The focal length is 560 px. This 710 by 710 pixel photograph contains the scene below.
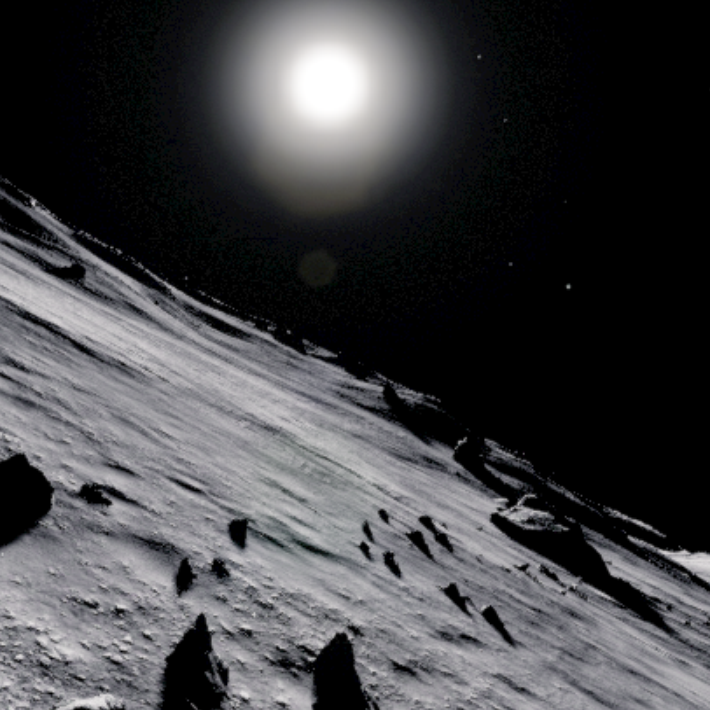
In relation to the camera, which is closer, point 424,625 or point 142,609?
point 142,609

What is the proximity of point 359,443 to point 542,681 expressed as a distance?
97.3ft

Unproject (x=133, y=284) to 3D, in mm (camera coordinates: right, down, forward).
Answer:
(-31067, -9897, 75591)

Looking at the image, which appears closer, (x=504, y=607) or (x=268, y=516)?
(x=268, y=516)

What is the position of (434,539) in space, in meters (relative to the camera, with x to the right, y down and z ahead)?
(2.12, 5.06, 16.02)

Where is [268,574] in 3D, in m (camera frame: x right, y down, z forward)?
(-1.11, 2.73, 7.12)

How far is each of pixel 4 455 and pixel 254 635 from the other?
11.6 ft

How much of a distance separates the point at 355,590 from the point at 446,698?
7.10 feet

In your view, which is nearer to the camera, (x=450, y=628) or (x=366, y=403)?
(x=450, y=628)

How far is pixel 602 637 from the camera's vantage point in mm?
14905

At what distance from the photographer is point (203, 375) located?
2717 cm

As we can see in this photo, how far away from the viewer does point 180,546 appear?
256 inches

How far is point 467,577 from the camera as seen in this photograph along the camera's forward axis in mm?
13241

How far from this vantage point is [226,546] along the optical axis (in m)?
7.27

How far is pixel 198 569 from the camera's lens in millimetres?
6185

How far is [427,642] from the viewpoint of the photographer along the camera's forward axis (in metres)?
7.82

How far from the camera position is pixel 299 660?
548 cm

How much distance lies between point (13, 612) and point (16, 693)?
2.55 feet

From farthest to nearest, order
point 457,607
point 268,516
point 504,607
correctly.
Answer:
point 504,607 → point 457,607 → point 268,516

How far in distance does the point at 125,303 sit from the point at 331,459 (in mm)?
36386

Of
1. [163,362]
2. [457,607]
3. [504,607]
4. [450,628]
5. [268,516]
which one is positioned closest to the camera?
[450,628]

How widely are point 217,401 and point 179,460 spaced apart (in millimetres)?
10822

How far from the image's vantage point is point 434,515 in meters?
21.8
